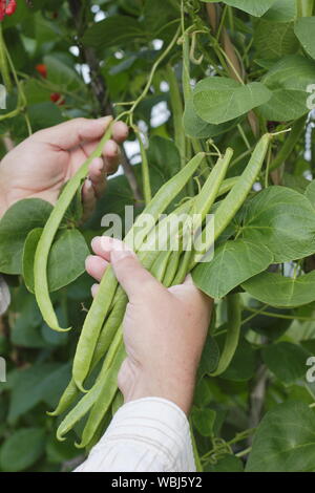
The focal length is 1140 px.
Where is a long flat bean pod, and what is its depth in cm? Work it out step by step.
Pixel: (110, 279)
Edges: (72, 373), (201, 153)
Size in pixels = √((201 - 72)² + (373 - 153)²) = 255 px
True size ≈ 22.9 cm
Depth = focal length · true size / size in pixels = 1140 · 22.9 / 255 = 102.4 cm
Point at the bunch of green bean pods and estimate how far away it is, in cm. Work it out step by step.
Pixel: (158, 260)
Edges: (57, 433), (268, 134)
Size in pixels = √((268 - 57)² + (433 - 134)²) = 366 px
True size ≈ 33.1 cm
Depth = focal length · true size / size in pixels = 1140 · 33.1 / 366 = 103.1 cm
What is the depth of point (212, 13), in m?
1.166
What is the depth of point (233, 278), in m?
0.989
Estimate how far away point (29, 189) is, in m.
1.304
